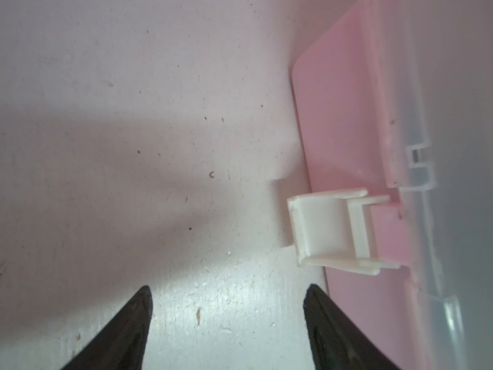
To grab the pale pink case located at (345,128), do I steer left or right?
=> right
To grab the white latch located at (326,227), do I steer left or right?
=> right
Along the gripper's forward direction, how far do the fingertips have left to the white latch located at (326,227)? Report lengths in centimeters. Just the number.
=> 5.7
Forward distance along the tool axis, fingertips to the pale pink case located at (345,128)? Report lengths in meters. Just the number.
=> 0.077
